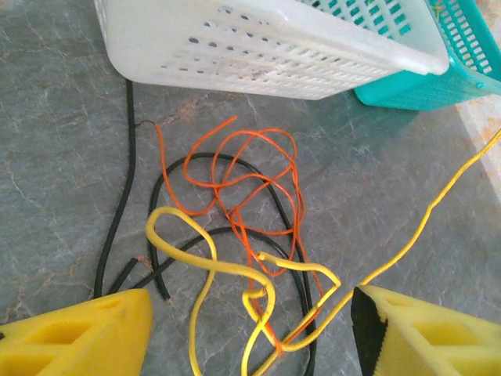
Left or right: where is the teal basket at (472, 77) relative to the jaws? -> My answer: right.
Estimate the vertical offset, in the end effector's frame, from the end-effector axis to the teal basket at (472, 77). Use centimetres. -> The gripper should go 4.3cm up.
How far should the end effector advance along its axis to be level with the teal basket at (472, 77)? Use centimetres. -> Still 21.5cm.
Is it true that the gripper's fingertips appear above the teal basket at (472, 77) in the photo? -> No.
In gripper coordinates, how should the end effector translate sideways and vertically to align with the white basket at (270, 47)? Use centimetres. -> It's 0.9cm right and 6.9cm up.
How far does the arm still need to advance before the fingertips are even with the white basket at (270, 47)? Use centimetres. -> Roughly 10.3cm ahead of the tips.
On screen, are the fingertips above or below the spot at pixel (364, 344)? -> In the picture, the fingertips are above the spot at pixel (364, 344).
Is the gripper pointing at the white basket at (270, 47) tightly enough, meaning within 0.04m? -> no
